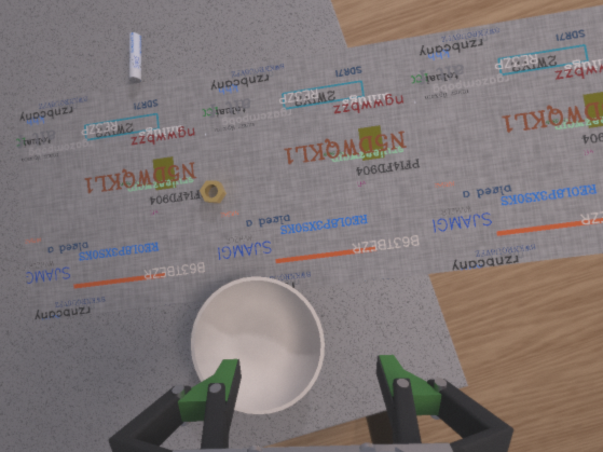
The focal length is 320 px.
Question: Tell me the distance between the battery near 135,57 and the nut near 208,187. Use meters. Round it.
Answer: approx. 0.14 meters

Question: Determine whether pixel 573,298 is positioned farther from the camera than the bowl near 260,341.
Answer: yes

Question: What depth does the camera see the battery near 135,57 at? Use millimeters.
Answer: approx. 307 millimeters

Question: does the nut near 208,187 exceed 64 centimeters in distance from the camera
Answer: no

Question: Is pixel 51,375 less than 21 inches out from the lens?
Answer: yes

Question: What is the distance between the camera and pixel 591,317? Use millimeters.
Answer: approx. 1033 millimeters

